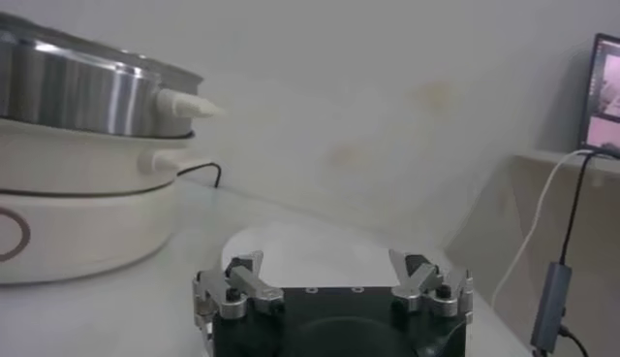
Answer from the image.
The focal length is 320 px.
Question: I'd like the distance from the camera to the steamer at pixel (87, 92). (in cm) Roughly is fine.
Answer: Roughly 26 centimeters.

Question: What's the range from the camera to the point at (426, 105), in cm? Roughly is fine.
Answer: Roughly 68 centimeters.

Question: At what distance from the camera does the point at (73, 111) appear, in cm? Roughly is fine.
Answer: Roughly 25 centimeters.

